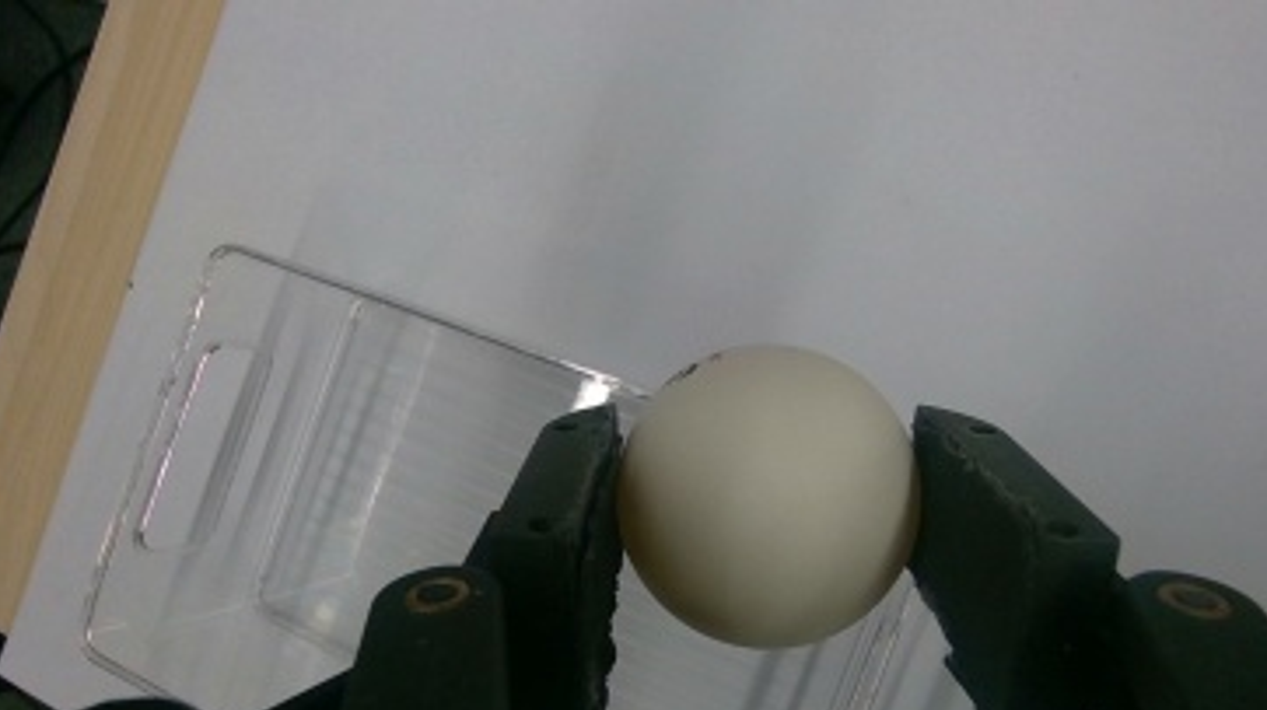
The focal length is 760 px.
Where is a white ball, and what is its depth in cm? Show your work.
Pixel: (768, 463)
Endpoints: (617, 496), (915, 496)
Span in pixels = 915 − 617 = 298 px
Physical span ≈ 3.3 cm
Depth = focal length × physical span / span in pixels = 760 × 3.3 / 298 = 8.4 cm
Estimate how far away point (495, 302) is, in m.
0.33
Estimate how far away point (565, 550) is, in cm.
7.4
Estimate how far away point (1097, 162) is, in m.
0.28
